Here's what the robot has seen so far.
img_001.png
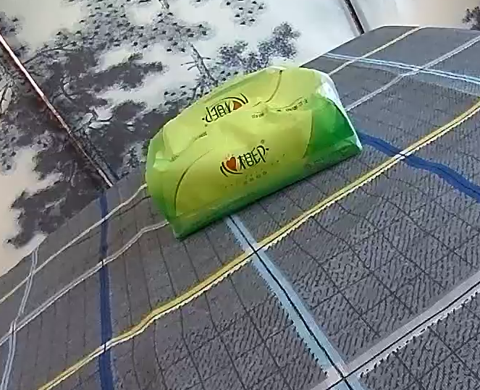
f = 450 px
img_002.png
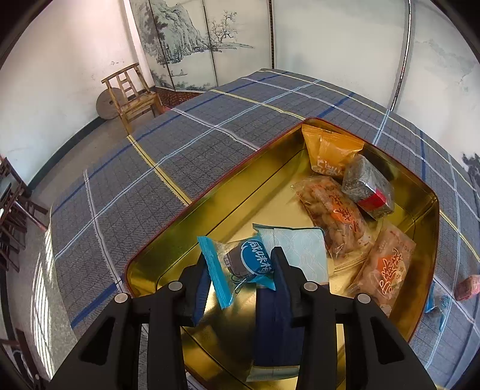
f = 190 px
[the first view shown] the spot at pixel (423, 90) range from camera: 12.4in
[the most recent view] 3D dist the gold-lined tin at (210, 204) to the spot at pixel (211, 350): 4.5in
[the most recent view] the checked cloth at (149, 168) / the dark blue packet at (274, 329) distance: 9.2in
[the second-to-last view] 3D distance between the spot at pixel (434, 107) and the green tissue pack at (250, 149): 5.1in
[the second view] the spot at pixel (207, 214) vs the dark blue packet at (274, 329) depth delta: 1.7in
